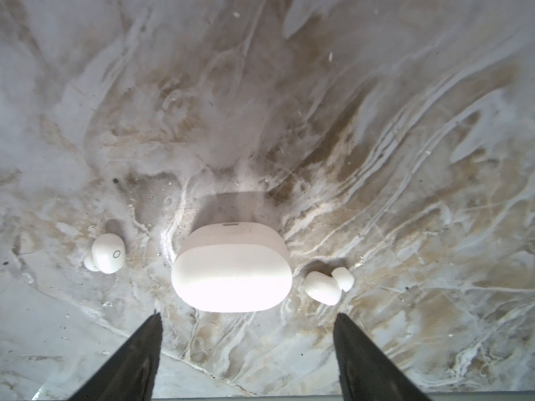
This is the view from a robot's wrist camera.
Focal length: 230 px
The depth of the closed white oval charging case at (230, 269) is 106 millimeters.
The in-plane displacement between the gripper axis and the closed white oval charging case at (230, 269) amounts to 7 millimeters left and 12 millimeters up.
